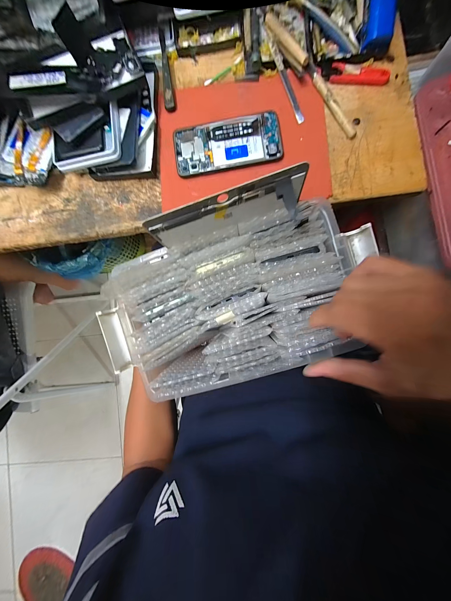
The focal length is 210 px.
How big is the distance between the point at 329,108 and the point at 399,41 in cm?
14.2

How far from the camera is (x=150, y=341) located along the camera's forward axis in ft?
0.91

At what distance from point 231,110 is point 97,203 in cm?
25.4

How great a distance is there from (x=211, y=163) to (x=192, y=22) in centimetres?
21.2

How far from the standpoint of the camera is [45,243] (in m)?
0.35

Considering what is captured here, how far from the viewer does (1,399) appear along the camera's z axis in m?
0.53

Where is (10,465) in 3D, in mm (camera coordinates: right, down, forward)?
(-1004, 770, 995)

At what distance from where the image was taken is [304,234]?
25.9 centimetres

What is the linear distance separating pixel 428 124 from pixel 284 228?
1.035 ft

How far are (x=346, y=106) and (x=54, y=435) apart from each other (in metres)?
1.55

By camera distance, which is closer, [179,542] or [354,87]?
[179,542]

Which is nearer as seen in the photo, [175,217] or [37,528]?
[175,217]

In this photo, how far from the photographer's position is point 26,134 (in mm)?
322

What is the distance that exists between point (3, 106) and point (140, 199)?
25.0 centimetres

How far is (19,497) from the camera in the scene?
99.5 cm

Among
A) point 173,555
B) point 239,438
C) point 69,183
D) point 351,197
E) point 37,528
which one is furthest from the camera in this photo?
point 37,528

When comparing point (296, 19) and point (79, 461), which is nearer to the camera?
point (296, 19)

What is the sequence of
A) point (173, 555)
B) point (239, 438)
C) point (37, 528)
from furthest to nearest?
point (37, 528) → point (239, 438) → point (173, 555)

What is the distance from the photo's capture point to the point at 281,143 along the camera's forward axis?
313 millimetres

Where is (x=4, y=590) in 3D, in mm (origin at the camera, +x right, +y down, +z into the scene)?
(-969, 1270, 935)

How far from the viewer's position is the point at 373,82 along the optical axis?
1.017 ft

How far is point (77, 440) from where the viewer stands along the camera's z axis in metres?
1.07

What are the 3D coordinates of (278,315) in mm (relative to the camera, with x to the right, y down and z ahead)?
(65, 19, 264)
